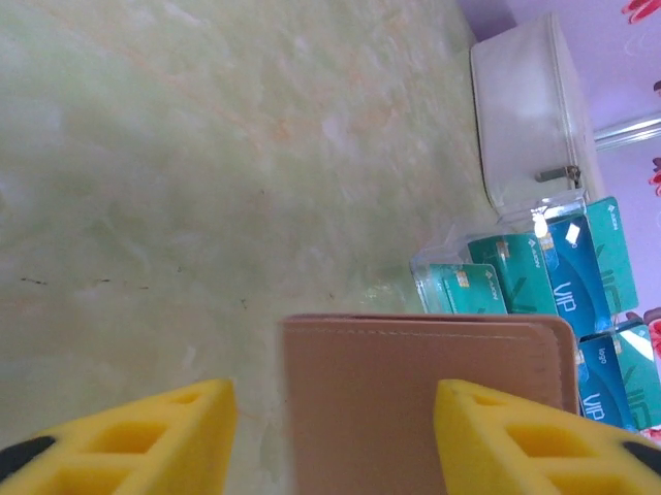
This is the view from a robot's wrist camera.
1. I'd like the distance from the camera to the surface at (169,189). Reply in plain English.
The estimated depth of the surface at (169,189) from the camera is 14 centimeters.
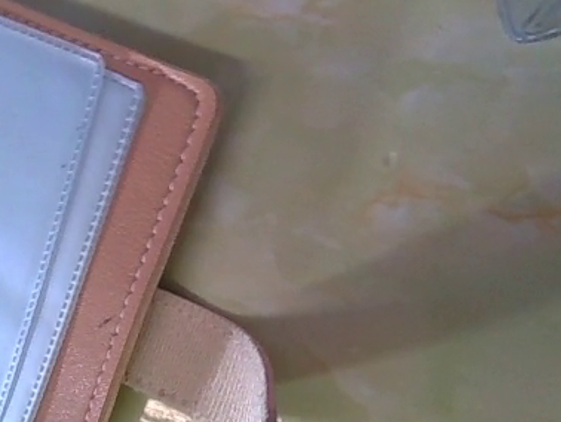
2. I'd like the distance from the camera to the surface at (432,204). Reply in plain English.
The estimated depth of the surface at (432,204) from the camera is 10 centimeters.
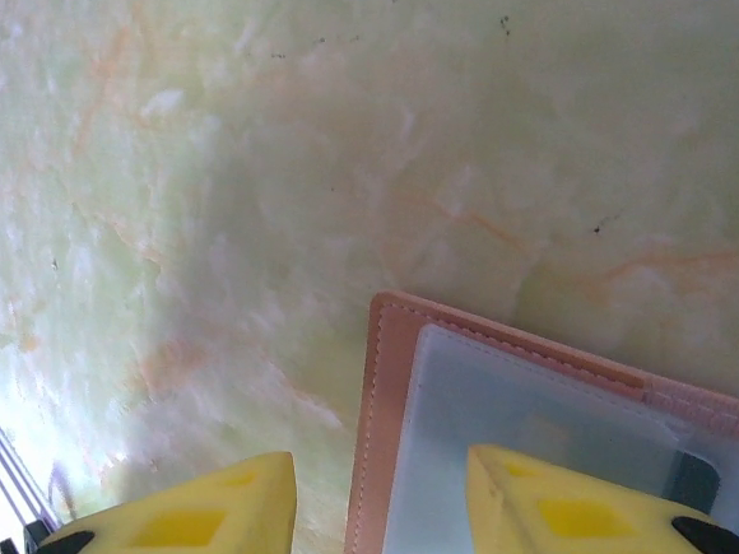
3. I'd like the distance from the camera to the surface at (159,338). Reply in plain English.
The estimated depth of the surface at (159,338) from the camera is 20 centimeters.
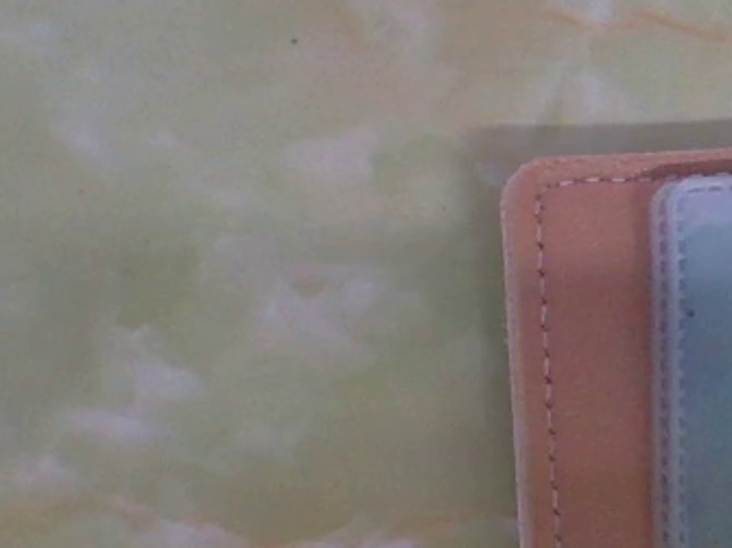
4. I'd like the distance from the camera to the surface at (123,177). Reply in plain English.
The estimated depth of the surface at (123,177) from the camera is 10 centimeters.
